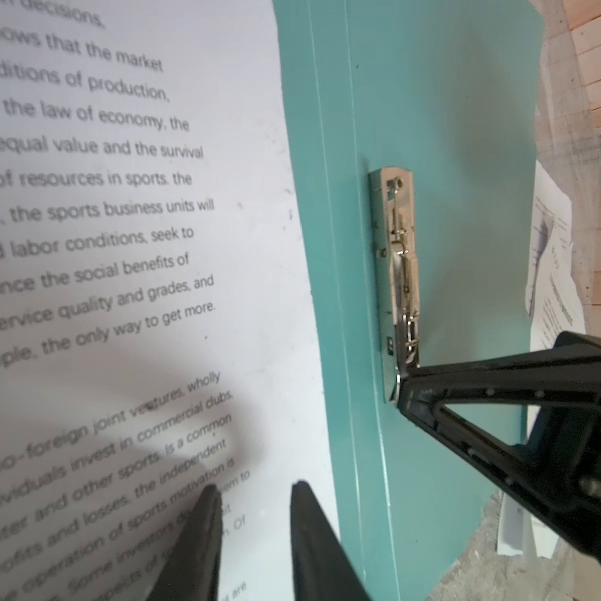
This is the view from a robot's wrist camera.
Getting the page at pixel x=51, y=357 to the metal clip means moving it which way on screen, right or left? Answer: right
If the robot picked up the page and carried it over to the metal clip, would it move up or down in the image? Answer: up
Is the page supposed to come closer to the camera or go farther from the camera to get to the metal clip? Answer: farther
